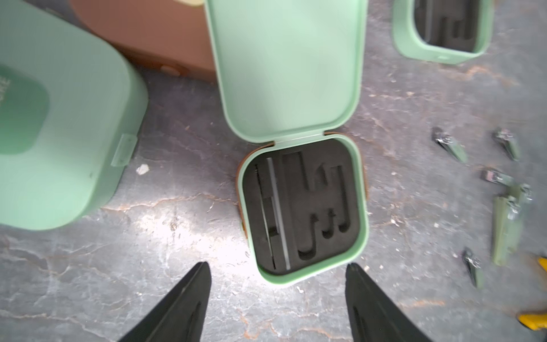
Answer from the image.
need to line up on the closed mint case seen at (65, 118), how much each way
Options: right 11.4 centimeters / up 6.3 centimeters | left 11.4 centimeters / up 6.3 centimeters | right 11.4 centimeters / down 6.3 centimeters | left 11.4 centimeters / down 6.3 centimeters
left 11.4 centimeters / up 6.3 centimeters
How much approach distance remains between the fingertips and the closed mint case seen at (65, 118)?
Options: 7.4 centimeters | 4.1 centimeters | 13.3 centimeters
4.1 centimeters
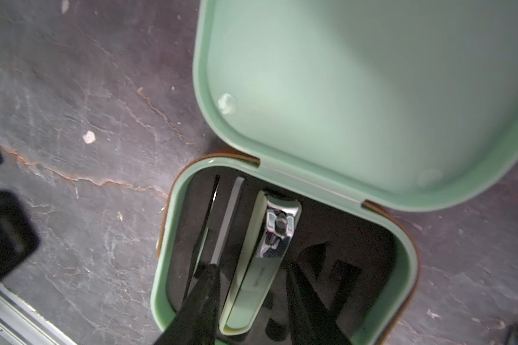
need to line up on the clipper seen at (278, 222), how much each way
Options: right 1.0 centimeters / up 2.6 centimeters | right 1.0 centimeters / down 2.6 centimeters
right 1.0 centimeters / up 2.6 centimeters
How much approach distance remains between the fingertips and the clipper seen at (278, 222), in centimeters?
0.9 centimeters.
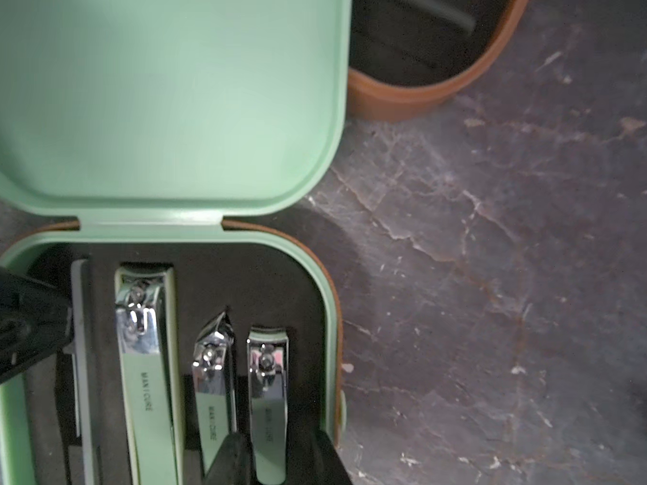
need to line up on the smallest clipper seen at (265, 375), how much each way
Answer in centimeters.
Left 0.5 centimeters / up 1.6 centimeters.
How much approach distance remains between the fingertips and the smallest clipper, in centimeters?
1.6 centimeters.
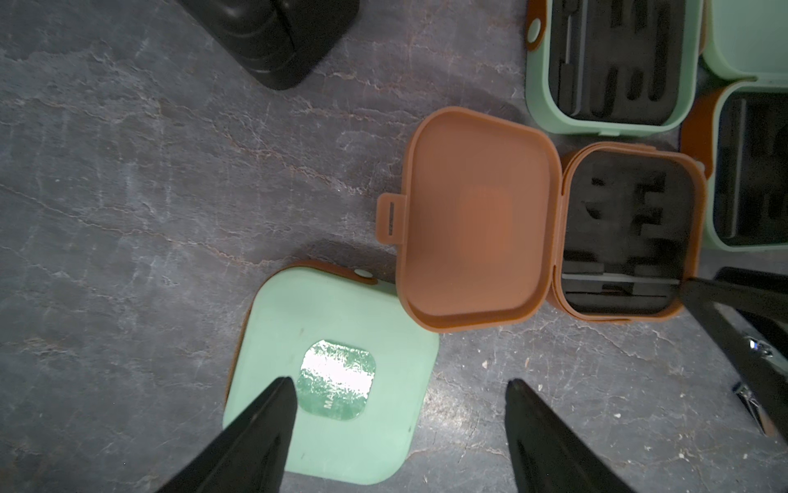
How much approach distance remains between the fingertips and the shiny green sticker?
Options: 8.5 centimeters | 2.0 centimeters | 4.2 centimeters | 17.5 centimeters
4.2 centimeters
